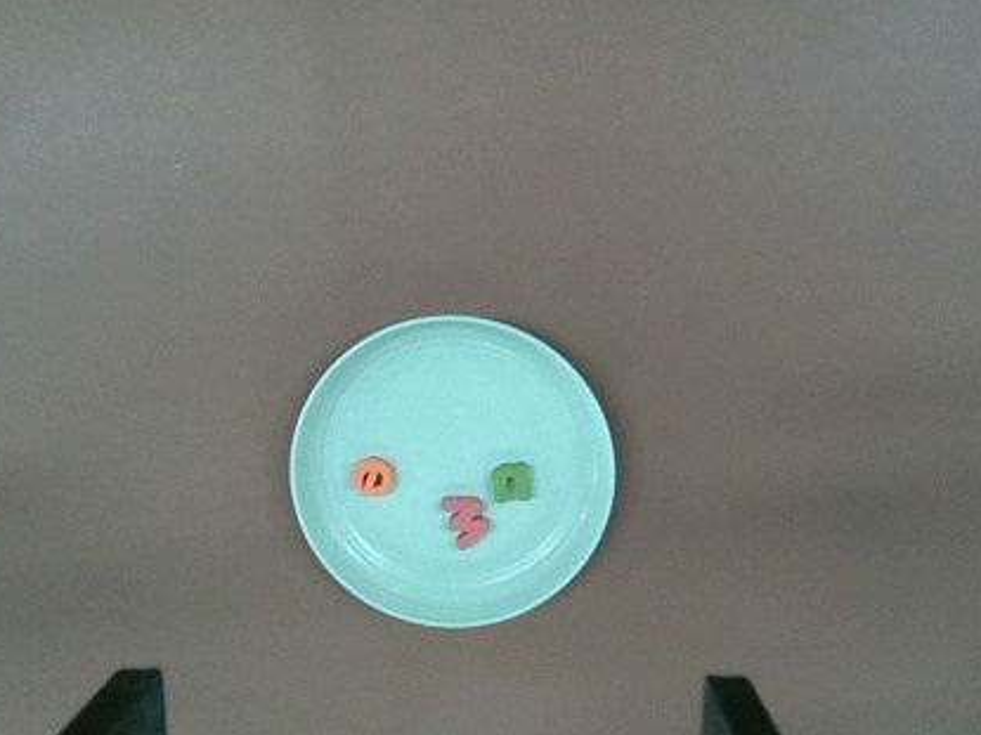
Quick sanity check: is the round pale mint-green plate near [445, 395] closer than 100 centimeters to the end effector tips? yes
